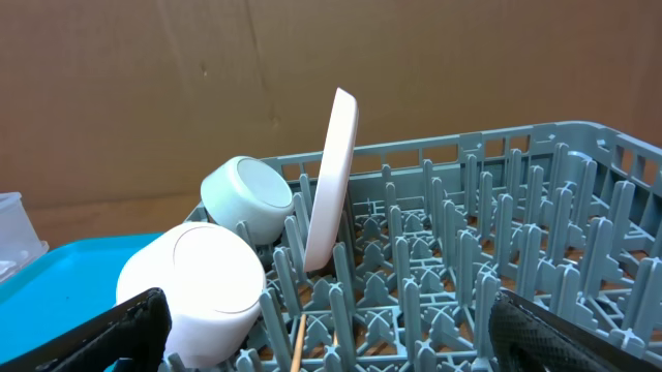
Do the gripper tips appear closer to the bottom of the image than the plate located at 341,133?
yes

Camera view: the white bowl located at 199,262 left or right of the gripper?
left

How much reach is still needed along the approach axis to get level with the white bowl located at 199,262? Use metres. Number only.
0.143

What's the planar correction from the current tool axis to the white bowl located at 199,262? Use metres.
0.103 left, 0.095 down

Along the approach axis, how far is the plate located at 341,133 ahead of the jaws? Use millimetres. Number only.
185

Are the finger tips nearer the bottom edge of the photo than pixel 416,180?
yes

